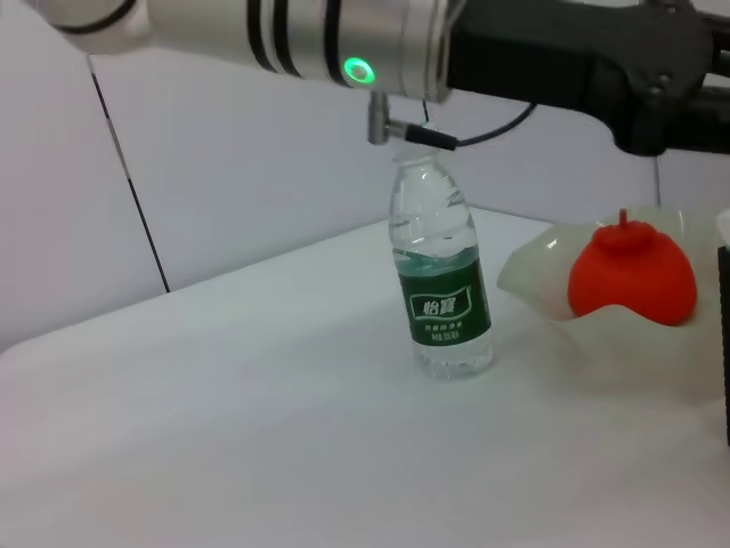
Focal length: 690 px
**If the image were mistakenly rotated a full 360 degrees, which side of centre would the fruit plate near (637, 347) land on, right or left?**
Right.

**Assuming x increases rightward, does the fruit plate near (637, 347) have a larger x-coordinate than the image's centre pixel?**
Yes.

